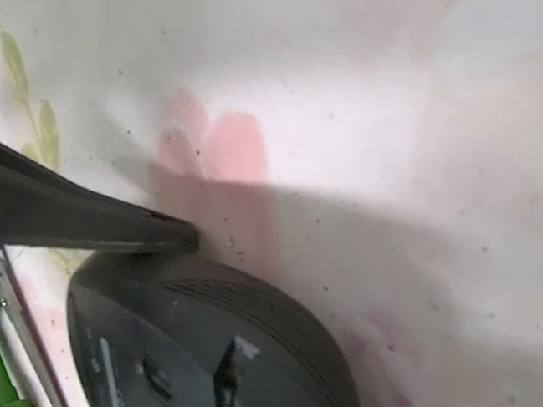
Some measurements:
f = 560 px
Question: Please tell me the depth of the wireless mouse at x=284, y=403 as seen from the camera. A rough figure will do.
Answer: 10 cm or so.

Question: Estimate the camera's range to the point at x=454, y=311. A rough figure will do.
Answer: I'd estimate 10 cm.

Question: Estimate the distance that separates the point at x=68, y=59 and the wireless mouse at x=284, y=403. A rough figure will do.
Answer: Roughly 13 cm in a straight line.

